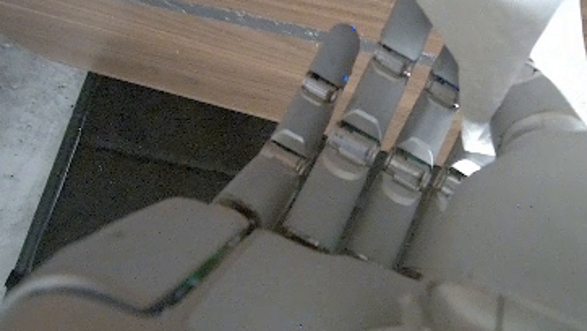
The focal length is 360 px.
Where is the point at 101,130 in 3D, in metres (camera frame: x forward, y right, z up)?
(0.712, -0.304, 0.053)

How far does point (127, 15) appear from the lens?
414 millimetres

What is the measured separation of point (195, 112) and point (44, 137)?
29.0 cm

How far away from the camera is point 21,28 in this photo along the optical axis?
60.0 cm

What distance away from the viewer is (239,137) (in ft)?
2.012

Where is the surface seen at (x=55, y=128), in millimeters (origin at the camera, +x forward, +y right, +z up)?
(764, -394, 58)

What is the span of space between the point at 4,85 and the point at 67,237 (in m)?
0.236

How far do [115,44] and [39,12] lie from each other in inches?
2.96

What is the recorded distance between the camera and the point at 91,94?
0.735 m

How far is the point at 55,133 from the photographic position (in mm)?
761

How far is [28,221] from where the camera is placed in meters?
0.776

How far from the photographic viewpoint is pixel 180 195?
631 mm

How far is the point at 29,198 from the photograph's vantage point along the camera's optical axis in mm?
769

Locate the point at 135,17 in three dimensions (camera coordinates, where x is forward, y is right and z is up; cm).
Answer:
(41.1, -14.6, 13.5)

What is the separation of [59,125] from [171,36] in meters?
0.440

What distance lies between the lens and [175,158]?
64.9 centimetres
